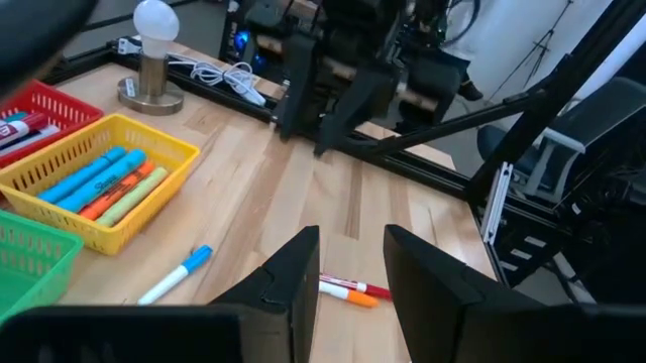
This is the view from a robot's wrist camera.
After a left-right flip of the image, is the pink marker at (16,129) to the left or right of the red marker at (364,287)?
right
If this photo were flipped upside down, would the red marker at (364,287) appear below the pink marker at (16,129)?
no
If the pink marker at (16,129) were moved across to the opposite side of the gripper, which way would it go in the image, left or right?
right
